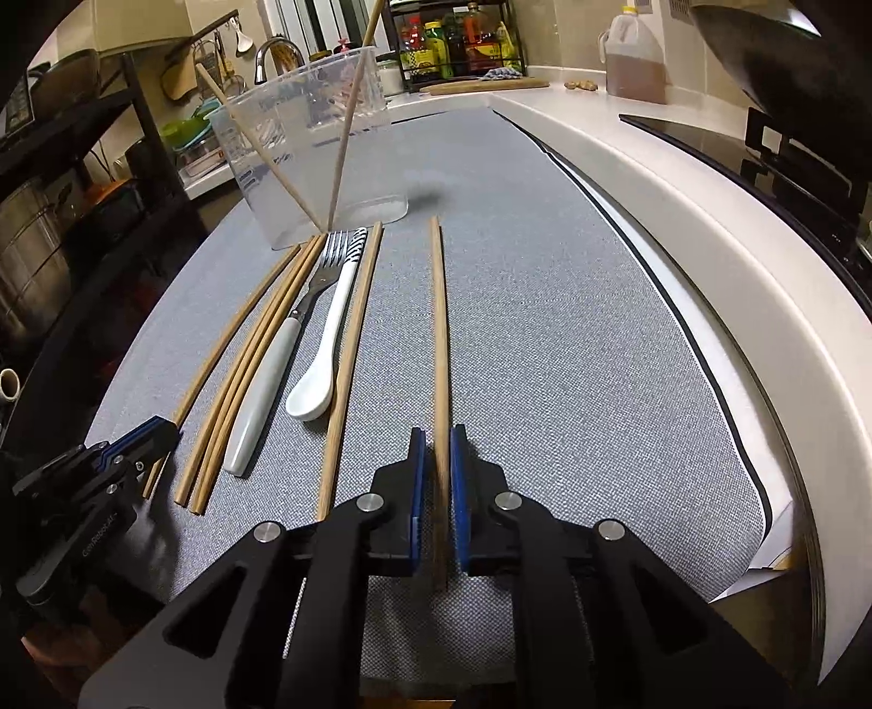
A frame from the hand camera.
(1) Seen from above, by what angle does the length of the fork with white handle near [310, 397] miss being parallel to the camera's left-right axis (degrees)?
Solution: 89
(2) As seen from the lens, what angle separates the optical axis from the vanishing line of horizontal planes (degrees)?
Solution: 49
